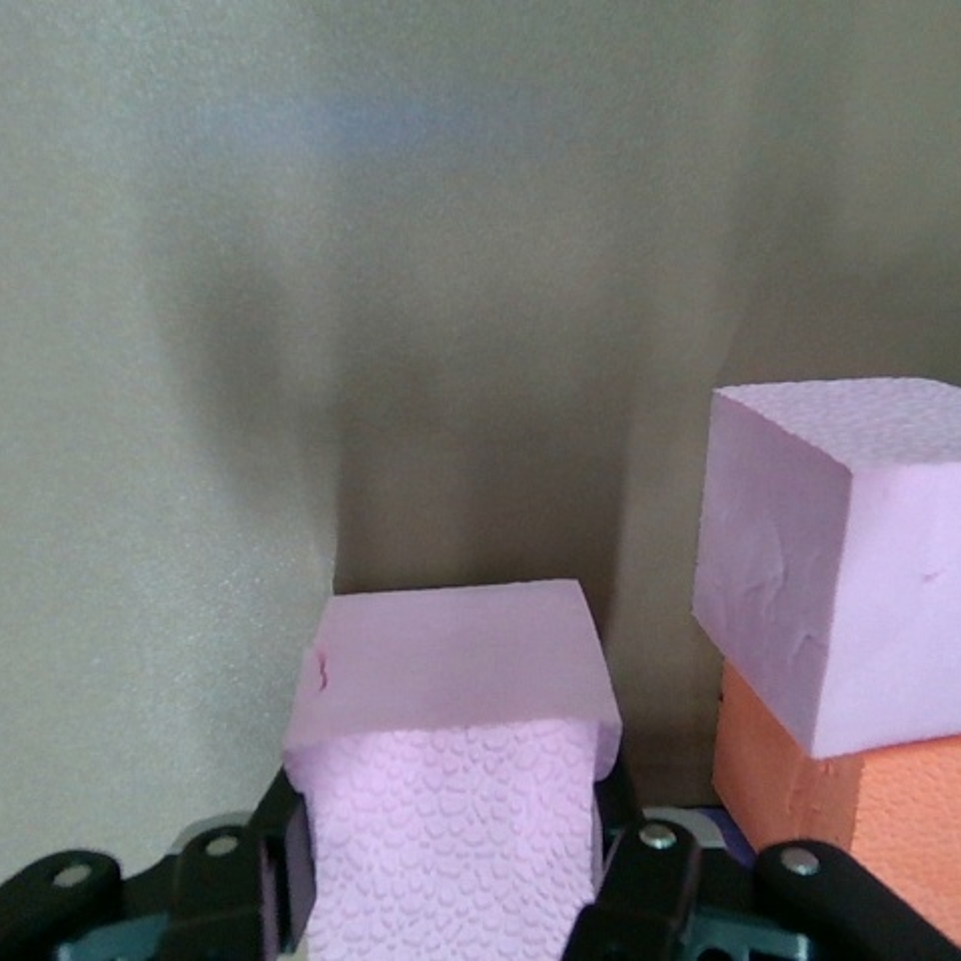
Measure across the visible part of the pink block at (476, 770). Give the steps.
True size ≈ 5.6 cm
Endpoints: (285, 770), (609, 770)
Size in the image = 609 − 285 = 324 px
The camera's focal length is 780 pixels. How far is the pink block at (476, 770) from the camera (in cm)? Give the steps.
Distance from the camera = focal length × true size ÷ size in the image = 780 × 5.6 ÷ 324 = 13.5 cm
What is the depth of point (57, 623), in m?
0.18
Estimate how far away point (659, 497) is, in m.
0.20
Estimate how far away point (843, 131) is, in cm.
17.3
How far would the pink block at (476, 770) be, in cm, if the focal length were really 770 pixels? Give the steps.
Distance from the camera = focal length × true size ÷ size in the image = 770 × 5.6 ÷ 324 = 13.3 cm
